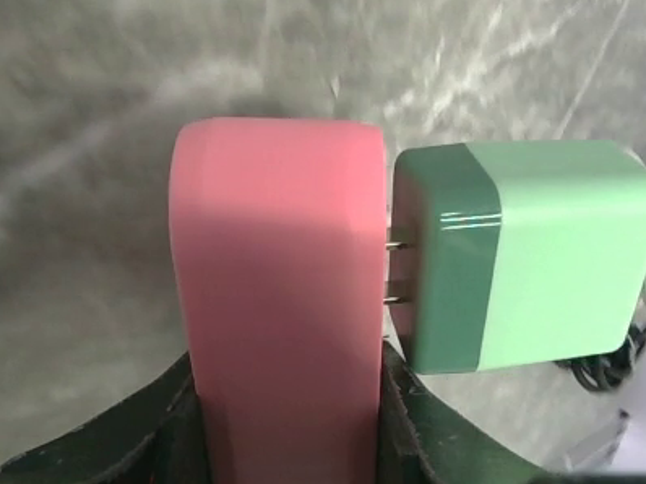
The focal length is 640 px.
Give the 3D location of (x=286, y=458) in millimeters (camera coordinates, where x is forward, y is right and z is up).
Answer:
(109, -6, -38)

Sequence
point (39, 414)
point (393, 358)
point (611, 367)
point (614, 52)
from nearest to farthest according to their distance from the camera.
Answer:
point (393, 358)
point (39, 414)
point (614, 52)
point (611, 367)

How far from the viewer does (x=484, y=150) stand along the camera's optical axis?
12.0 centimetres

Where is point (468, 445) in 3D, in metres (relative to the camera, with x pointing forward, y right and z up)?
(0.083, 0.019, -0.027)

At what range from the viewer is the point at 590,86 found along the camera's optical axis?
14.25 inches

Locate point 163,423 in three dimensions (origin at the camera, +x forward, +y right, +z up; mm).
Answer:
(90, -23, -26)

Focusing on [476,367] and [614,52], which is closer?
[476,367]

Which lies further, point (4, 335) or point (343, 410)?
point (4, 335)

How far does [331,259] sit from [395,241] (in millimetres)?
34

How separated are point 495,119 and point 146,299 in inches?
7.42

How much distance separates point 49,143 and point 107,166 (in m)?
0.017

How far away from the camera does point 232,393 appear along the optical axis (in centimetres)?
10.1

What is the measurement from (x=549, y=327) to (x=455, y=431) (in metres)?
0.041

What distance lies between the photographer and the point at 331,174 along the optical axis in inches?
3.50

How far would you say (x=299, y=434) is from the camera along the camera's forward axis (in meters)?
0.106

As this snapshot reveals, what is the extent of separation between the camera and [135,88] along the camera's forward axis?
0.173 m

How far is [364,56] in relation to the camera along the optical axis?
0.228 meters

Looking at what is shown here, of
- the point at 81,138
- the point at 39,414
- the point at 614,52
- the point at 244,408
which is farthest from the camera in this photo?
the point at 614,52

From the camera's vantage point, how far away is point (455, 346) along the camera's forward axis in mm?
119

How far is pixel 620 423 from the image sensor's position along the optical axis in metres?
0.760

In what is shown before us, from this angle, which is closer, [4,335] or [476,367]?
[476,367]

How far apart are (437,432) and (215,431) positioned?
0.039 metres

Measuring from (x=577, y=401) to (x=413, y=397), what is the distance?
550mm
